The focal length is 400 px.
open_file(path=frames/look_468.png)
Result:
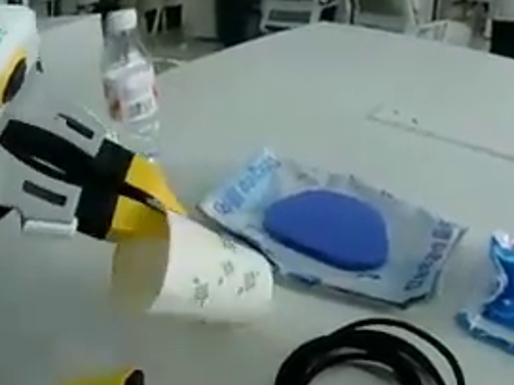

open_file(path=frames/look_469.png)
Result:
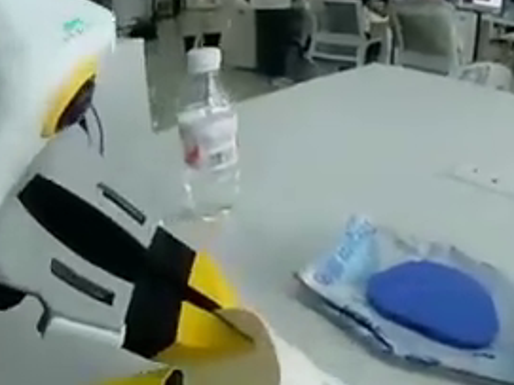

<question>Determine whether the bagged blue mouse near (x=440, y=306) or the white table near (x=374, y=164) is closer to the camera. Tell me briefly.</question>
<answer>The nearer one is the bagged blue mouse.</answer>
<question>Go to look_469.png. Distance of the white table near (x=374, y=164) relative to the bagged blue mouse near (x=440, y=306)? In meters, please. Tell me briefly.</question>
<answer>Around 0.28 m.</answer>
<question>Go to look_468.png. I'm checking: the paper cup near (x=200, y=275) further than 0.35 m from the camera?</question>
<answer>No</answer>
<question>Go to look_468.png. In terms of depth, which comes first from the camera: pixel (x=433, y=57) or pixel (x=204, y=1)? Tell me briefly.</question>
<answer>It looks like pixel (x=433, y=57) is nearer.</answer>
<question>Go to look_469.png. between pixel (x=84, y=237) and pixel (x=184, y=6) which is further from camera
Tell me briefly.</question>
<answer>Looks like pixel (x=184, y=6).</answer>
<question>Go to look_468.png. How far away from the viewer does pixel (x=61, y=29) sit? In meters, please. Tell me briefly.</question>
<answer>Somewhere near 1.71 m.</answer>
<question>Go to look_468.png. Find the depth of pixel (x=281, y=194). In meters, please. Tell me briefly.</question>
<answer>0.37 m, roughly.</answer>
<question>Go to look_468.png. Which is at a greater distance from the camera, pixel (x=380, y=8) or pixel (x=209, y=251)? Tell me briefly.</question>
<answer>Pixel (x=380, y=8) is the farther one.</answer>
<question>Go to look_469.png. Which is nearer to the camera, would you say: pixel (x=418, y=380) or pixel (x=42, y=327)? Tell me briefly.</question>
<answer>Pixel (x=42, y=327) is in front.</answer>
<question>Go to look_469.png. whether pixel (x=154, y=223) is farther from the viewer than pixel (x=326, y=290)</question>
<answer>No</answer>
